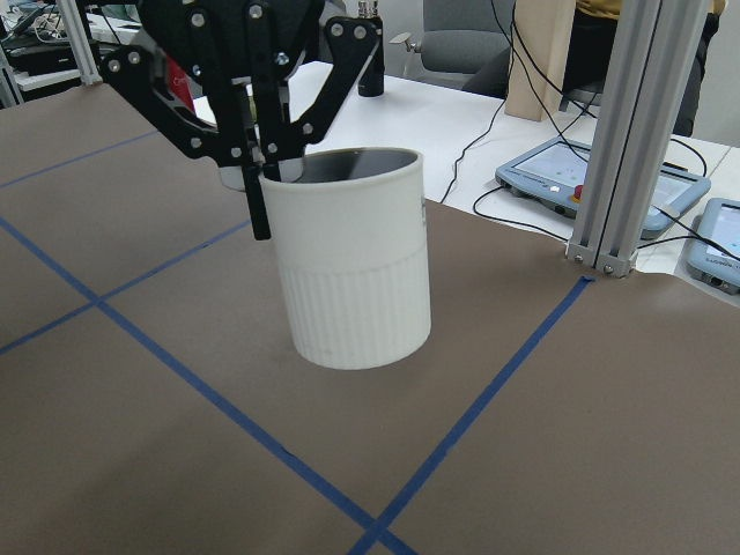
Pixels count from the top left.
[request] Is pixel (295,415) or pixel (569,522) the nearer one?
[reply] pixel (569,522)
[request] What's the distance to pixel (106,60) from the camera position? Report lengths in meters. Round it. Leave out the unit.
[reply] 0.27
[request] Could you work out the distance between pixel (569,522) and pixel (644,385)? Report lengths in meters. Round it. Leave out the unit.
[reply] 0.15
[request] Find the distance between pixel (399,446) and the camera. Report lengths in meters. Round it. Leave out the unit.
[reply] 0.42
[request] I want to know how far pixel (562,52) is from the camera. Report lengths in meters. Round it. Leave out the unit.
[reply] 1.17
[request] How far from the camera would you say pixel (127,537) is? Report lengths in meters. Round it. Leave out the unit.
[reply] 0.37
